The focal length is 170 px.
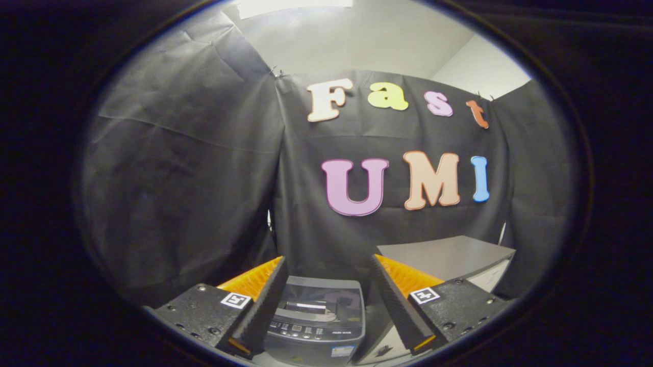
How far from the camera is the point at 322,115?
762 millimetres

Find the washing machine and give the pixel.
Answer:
(319, 318)

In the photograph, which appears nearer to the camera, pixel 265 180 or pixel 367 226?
pixel 265 180

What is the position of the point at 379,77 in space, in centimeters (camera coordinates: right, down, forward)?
(29.3, -78.7, 76.3)

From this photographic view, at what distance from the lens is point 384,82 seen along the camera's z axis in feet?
2.471

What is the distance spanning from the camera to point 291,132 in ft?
2.575

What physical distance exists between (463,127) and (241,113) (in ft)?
3.667

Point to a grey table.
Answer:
(448, 254)

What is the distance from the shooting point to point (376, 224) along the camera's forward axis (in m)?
0.744

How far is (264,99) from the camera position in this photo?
64.1 cm

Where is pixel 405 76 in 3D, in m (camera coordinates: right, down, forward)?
(0.482, -0.843, 0.752)

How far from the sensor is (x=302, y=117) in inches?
30.78

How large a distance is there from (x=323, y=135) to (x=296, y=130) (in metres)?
0.151

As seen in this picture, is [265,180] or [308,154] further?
[308,154]

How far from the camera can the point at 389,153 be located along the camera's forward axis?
2.337 feet

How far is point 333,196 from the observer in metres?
0.775

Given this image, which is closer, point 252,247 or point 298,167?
point 252,247

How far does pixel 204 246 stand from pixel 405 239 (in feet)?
2.635

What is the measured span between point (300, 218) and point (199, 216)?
498mm
